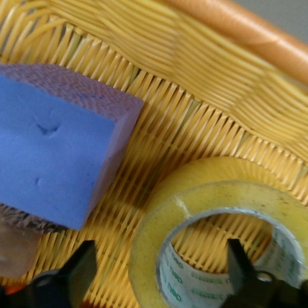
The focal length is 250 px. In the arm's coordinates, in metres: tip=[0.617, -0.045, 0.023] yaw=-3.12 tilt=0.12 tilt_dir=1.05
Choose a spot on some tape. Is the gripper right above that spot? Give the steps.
Tape: pixel (228, 219)
Where the gripper would land: (162, 245)
Error right in the image ≈ 0.046 m
Error up in the image ≈ 0.011 m
Image right, in the arm's axes = (cos(yaw), sin(yaw)) = (cos(-3.12), sin(-3.12)) = (-1.000, -0.022)
Image up, in the arm's axes = (-sin(yaw), cos(yaw)) = (0.022, -1.000)
Move = error right × image right + error up × image up = 0.046 × (-1.000, -0.022) + 0.011 × (0.022, -1.000) = (-0.046, -0.012) m
Target = tip + move = (0.617, -0.045) + (-0.046, -0.012) = (0.571, -0.057) m
Length of the move = √((-0.046)² + (-0.012)²) = 0.048 m
Lined up (within 0.02 m)? 0.048 ≥ 0.02, so no
